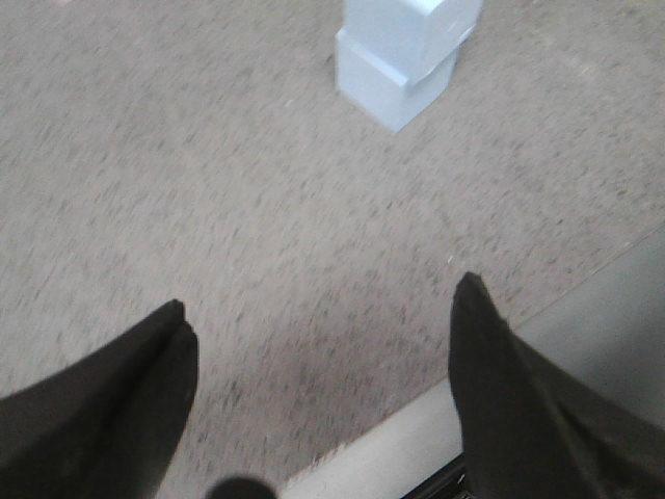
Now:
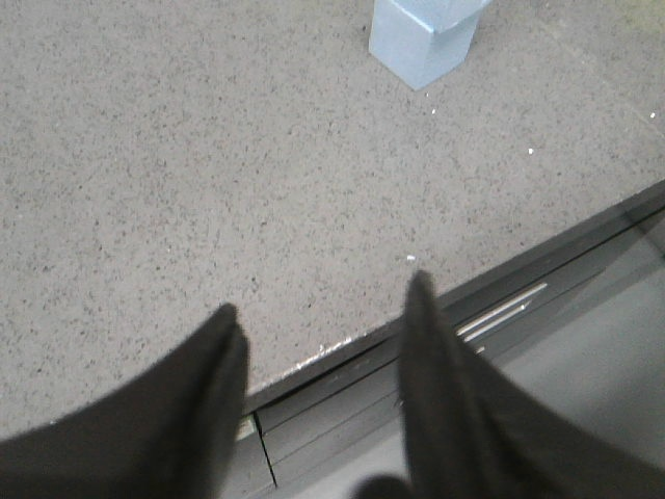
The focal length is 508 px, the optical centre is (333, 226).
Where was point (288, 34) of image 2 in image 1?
[246, 76]
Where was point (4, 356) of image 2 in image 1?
out of view
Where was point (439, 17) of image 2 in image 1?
[412, 64]
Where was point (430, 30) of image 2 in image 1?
[404, 81]
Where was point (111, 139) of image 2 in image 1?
[60, 235]
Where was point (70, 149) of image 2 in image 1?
[15, 252]
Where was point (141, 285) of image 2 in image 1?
hidden
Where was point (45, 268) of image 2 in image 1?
hidden
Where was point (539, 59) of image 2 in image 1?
[531, 75]
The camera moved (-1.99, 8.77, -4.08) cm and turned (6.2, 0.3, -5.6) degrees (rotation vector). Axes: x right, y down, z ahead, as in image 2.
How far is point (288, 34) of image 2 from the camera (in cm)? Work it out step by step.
Match in image 1: (246, 76)
Lens distortion: small
Without the rotation = (246, 76) rotated by (-6.2, -0.3, 5.6) degrees = (258, 126)
Parallax in y = 126 − 34 = 92 px
Pixels from centre = 126 − 226 = -100 px
Depth = (focal length × move down − pixels from centre × move ahead) ÷ parallax = (508 × 8.77 − (-100) × (-4.08)) ÷ 92 = (4455.16 − 408) ÷ 92 = 4047.16 ÷ 92 = 44.0 cm
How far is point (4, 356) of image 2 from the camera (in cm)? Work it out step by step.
Match in image 1: out of view, so can't triangulate
Depth ≈ 29.1 cm
